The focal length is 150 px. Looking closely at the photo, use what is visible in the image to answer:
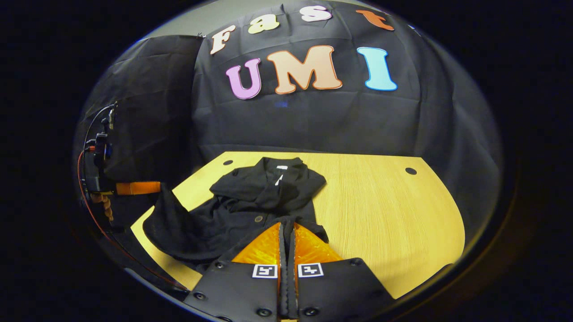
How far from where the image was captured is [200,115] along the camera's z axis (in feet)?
3.219

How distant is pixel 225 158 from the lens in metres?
0.741

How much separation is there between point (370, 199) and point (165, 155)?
123.6 centimetres

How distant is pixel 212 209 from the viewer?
1.237 feet

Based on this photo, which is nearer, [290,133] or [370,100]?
[370,100]

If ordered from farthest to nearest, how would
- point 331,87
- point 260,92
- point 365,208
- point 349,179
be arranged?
point 260,92
point 331,87
point 349,179
point 365,208

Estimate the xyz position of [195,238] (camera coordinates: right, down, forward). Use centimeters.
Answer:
(-20.0, 16.5, 26.2)

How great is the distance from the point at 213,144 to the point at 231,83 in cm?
56.7

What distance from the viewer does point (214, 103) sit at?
880mm

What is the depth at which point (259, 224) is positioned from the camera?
31.8 centimetres

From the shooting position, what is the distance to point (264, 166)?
60.1cm

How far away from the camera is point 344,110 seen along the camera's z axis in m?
0.615

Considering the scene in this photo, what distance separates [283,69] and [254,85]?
8.02 inches

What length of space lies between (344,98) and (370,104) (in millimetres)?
134

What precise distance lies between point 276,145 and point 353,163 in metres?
0.507

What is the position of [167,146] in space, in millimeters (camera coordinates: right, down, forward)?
(-866, -245, 827)

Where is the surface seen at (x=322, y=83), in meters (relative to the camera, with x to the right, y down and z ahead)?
(0.193, -0.509, 0.581)

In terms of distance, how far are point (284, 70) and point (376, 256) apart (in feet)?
3.033

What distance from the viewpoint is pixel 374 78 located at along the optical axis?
44.3cm

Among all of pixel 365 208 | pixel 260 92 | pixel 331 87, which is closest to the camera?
pixel 365 208

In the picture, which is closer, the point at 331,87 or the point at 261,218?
the point at 261,218

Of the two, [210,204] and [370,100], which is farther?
[370,100]

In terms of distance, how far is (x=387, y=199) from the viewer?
32.6cm
